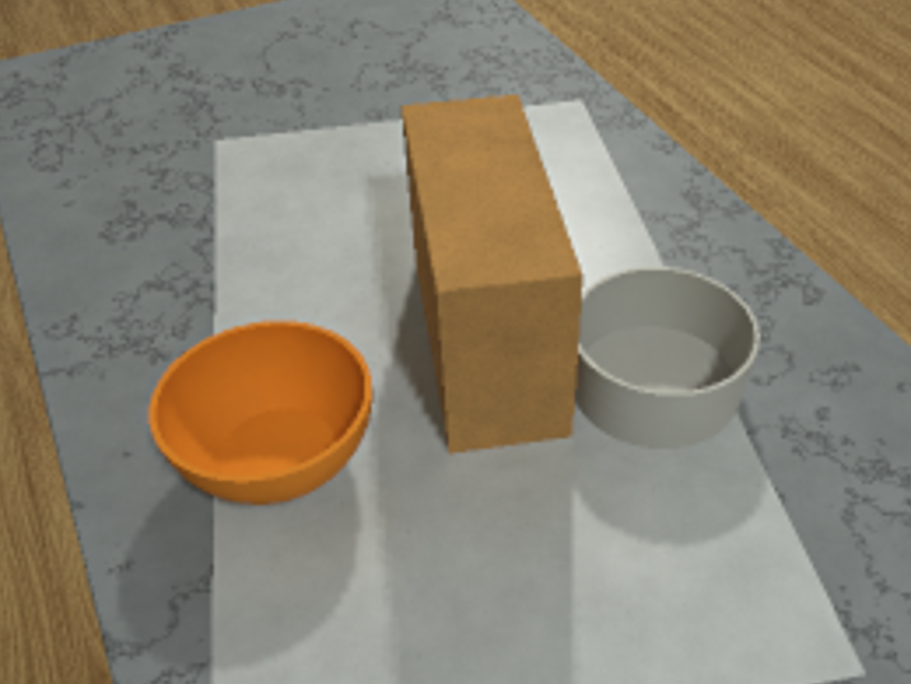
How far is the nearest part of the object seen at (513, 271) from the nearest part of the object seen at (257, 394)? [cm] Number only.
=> 4.6
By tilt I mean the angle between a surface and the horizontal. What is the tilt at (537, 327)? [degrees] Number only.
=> 90
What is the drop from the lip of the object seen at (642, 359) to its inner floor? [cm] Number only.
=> 5.6
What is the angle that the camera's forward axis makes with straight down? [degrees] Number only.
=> 46
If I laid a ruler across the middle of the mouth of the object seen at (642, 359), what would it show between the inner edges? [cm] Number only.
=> 12.8
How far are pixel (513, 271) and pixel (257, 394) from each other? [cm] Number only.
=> 23.0
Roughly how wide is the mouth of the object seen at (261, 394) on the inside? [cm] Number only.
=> 13.5
